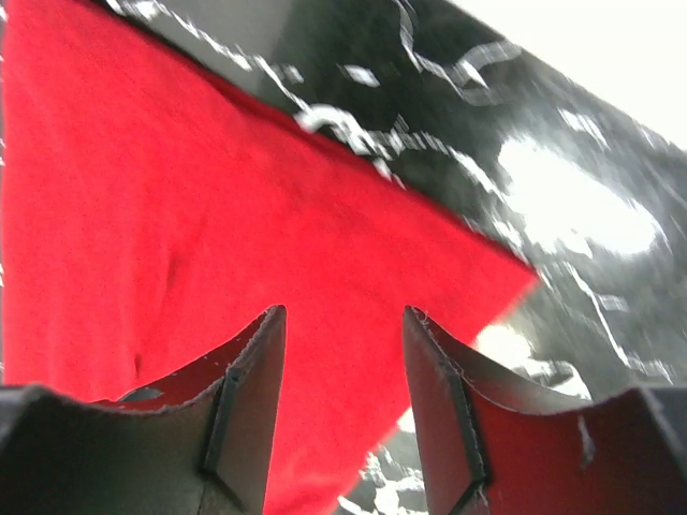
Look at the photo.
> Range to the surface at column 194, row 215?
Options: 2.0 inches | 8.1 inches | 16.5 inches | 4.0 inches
8.1 inches
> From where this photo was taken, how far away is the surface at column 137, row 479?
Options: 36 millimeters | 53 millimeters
53 millimeters
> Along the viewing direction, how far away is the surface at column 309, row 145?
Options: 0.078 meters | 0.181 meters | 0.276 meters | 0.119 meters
0.181 meters
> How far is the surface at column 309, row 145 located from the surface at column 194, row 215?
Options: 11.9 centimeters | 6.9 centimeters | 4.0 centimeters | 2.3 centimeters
6.9 centimeters
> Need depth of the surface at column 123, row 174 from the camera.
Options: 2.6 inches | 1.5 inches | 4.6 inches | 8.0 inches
8.0 inches
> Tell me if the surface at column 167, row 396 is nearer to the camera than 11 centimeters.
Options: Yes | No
Yes
